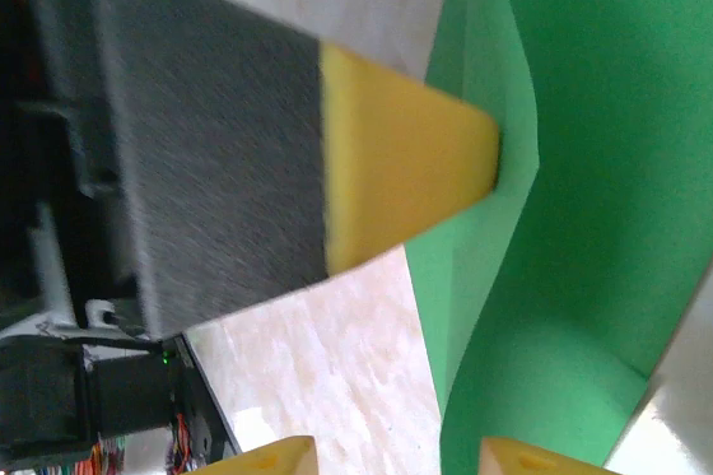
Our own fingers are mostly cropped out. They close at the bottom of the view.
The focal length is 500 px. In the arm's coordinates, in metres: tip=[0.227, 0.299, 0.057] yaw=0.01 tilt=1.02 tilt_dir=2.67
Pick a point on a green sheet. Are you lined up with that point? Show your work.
Green sheet: at (666, 64)
Spot straight below the gripper: (557, 415)
Error right in the picture ≈ 0.026 m
Error up in the picture ≈ 0.075 m
Picture right, in the arm's axes = (cos(yaw), sin(yaw)) = (cos(0.01), sin(0.01)) = (1.000, 0.010)
Picture up, in the arm's axes = (-sin(yaw), cos(yaw)) = (-0.010, 1.000)
Move = error right × picture right + error up × picture up = 0.026 × (1.000, 0.010) + 0.075 × (-0.010, 1.000) = (0.025, 0.075) m
New position = tip + move = (0.227, 0.299) + (0.025, 0.075) = (0.252, 0.374) m
Distance to move = √(0.025² + 0.075²) = 0.079 m
Lined up (within 0.02 m)? 0.079 ≥ 0.02, so no
